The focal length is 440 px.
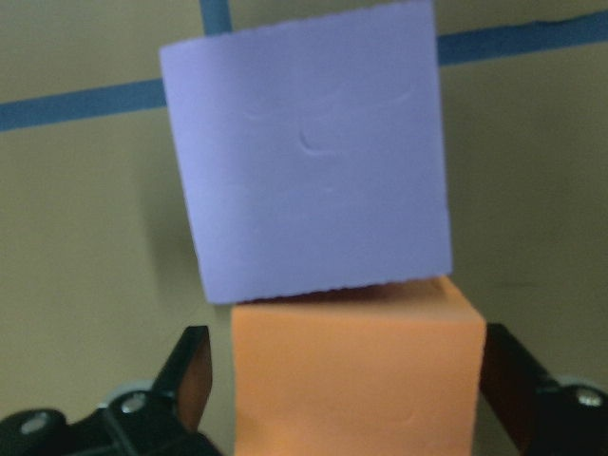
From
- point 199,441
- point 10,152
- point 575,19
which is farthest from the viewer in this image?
point 10,152

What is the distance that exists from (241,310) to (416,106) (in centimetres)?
6.2

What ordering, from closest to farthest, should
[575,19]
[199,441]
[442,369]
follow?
[199,441] → [442,369] → [575,19]

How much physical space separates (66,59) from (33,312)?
0.322ft

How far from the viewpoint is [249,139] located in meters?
0.095

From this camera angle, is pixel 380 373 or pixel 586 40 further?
pixel 586 40

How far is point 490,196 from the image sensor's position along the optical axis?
0.156m

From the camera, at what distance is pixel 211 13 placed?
0.493 ft

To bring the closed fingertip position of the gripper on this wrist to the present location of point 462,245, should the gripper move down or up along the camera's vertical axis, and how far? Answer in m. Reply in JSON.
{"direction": "up", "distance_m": 0.032}

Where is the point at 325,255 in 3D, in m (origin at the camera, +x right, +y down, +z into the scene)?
(0.003, 0.006, 0.099)

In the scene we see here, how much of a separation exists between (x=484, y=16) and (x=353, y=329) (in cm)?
11.1

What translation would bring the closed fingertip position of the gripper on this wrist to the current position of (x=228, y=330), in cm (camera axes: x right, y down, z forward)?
(-4.4, 0.1, 1.3)

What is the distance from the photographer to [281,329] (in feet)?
0.354

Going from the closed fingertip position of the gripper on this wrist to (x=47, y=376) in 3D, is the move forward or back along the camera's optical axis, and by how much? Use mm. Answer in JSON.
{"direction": "forward", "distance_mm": 22}

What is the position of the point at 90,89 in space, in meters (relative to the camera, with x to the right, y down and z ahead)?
(-0.079, -0.049, 0.159)

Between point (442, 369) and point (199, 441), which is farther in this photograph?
point (442, 369)

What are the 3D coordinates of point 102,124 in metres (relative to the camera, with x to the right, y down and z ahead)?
(-0.076, -0.037, 0.161)

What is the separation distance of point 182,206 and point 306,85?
0.088m

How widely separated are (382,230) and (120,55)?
0.388 feet

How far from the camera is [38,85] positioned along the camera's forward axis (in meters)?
0.160

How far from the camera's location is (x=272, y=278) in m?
0.102

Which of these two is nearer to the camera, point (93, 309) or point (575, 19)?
point (575, 19)

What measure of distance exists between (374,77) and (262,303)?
0.059 meters

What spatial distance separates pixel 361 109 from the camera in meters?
0.093

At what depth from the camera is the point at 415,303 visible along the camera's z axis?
0.113 m

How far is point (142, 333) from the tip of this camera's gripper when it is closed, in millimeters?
80

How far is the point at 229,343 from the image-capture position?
0.173m
